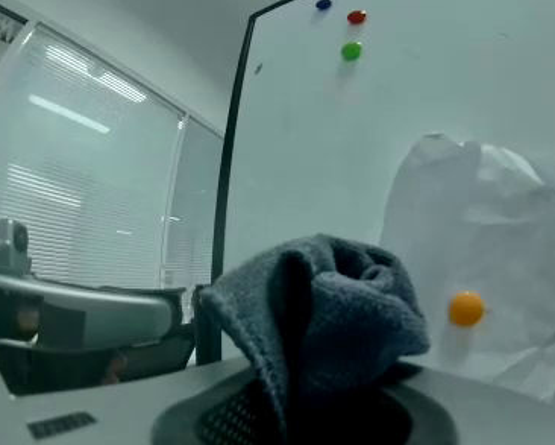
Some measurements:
Input: i need the depth for the surface at <429, 73>
Output: 216 millimeters
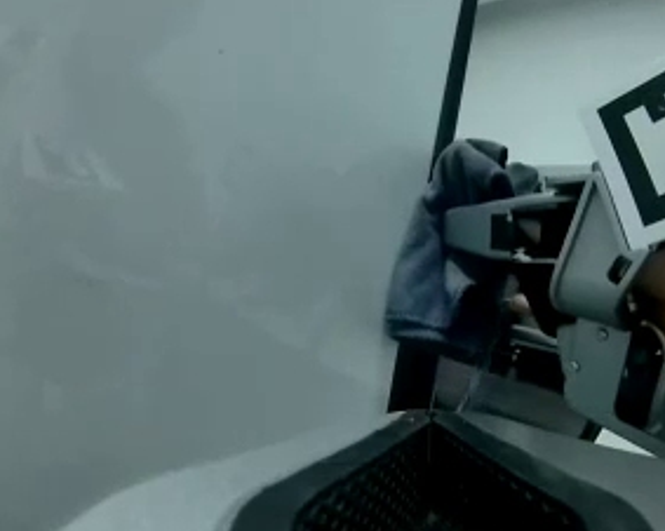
Input: i need the depth for the surface at <341, 5>
Output: 183 millimeters
